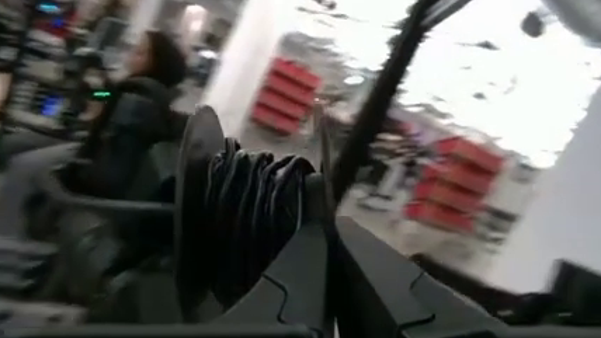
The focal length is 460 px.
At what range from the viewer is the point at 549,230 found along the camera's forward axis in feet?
10.440

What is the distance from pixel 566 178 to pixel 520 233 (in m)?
0.502

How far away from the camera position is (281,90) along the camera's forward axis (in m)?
5.399

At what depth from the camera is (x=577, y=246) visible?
3.005 m

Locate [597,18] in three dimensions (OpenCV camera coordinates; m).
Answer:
(2.100, -1.065, 3.220)

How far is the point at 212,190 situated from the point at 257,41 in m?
5.350

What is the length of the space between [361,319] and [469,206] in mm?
5436

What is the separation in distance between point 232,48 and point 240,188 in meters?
5.376

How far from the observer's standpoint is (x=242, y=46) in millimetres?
5248

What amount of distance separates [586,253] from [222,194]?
11.240 feet

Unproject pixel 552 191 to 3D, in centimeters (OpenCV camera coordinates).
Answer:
(176.6, 15.6, 322.7)

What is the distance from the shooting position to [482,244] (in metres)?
5.221

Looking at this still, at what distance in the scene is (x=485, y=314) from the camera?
0.063 m

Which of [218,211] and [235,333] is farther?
[218,211]

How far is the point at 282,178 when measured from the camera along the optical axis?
0.120 metres

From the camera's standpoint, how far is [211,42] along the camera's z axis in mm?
5289

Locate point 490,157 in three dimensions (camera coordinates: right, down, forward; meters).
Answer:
(2.078, -0.126, 5.020)

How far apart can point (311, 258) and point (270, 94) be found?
17.771ft

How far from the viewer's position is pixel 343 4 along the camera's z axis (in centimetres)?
506.5
